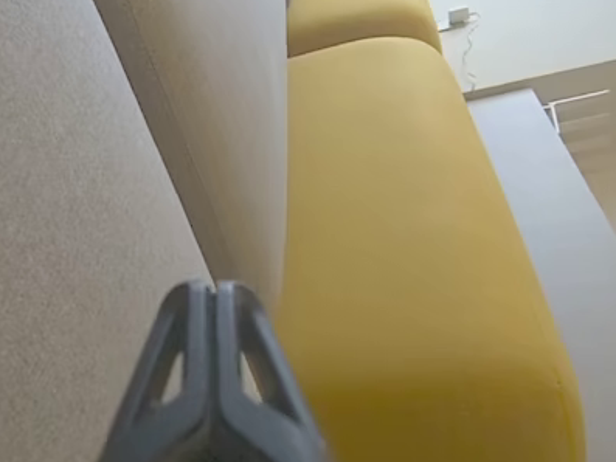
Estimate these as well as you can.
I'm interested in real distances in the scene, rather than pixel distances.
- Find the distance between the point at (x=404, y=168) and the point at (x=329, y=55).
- 48.6 centimeters
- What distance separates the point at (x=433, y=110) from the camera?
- 135.6 centimeters
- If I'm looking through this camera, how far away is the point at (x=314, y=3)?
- 181.6 centimeters
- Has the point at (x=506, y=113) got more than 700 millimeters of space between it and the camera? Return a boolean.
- true
